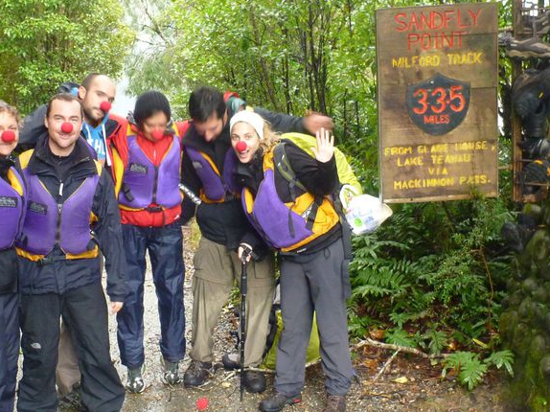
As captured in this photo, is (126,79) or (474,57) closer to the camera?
(474,57)

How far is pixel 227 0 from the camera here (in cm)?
899

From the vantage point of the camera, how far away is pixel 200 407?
15.7 ft

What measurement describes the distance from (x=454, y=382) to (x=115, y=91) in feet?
9.81

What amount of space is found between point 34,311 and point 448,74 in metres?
2.96

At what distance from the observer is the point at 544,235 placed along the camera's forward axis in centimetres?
452

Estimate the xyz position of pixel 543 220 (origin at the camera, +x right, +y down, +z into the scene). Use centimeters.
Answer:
(167, 9, 461)

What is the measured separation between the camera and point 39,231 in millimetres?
3947

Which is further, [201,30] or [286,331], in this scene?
[201,30]

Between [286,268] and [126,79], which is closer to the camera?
[286,268]

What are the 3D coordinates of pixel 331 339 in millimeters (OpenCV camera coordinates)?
(353, 857, 4613)

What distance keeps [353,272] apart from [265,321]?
1.31 m

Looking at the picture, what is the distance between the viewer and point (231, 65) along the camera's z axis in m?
9.97

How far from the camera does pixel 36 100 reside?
64.1ft

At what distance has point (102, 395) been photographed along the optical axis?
4.28 metres

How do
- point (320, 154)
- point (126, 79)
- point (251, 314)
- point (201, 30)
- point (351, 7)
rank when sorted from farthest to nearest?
point (126, 79) → point (201, 30) → point (351, 7) → point (251, 314) → point (320, 154)

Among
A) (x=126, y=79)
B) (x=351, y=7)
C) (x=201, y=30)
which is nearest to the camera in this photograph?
(x=351, y=7)

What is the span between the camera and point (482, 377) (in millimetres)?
4752

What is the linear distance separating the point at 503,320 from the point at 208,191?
216 cm

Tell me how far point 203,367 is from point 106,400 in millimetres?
1062

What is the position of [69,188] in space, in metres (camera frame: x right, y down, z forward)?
(-1.19, -0.10, 4.01)

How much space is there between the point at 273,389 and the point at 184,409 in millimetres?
638

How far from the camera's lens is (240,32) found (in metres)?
8.86
